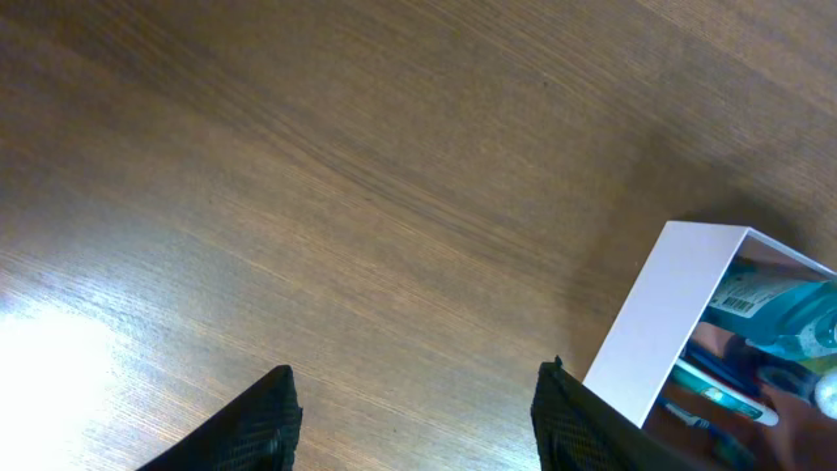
The picture puts the mouthwash bottle at a depth of 30.9 cm.
To center on the mouthwash bottle, the arm must translate right.
